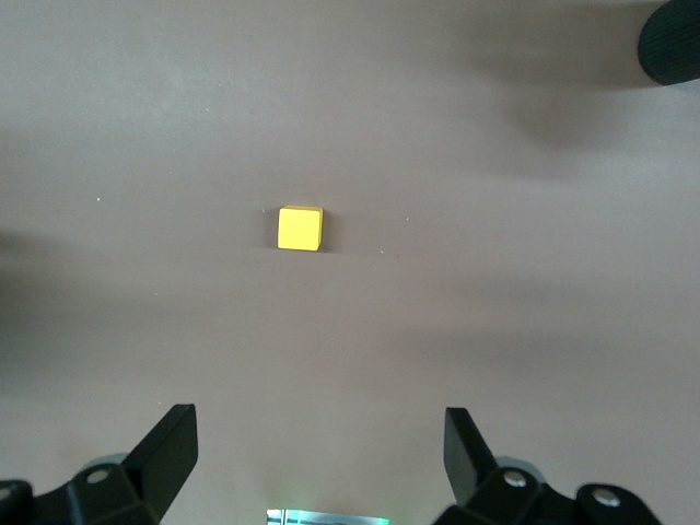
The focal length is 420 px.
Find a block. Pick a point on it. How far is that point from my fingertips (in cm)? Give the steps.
Where the fingertips would meet: pixel (324, 418), depth ≈ 16.4 cm
Block: pixel (300, 221), depth ≈ 51.6 cm
Ahead = object depth - fingertip depth = 51.6 - 16.4 = 35.2 cm
Right of the fingertips ≈ -5.3 cm
Down from the fingertips ≈ -11.2 cm
Total distance = sqrt(ahead^2 + right^2 + down^2) = sqrt(35.2^2 + (-5.3)^2 + (-11.2)^2) = 37.3 cm
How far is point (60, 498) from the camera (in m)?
0.103
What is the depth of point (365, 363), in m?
0.614
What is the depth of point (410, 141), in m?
0.542
